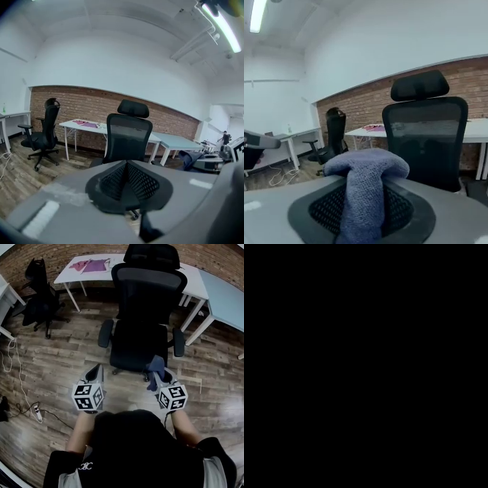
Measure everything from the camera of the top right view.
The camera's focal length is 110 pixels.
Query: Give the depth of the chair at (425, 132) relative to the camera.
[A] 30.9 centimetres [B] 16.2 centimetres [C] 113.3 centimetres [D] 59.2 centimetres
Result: [D] 59.2 centimetres
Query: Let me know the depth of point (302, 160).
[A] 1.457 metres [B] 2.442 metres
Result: [B] 2.442 metres
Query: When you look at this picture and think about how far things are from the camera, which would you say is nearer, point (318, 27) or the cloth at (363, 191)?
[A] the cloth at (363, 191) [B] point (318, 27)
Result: [A] the cloth at (363, 191)
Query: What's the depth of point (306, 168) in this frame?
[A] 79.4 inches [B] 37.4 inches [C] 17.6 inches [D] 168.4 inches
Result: [A] 79.4 inches
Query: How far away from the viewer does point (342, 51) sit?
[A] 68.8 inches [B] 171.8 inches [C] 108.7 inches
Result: [A] 68.8 inches
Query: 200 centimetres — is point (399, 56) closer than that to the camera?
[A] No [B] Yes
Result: [B] Yes
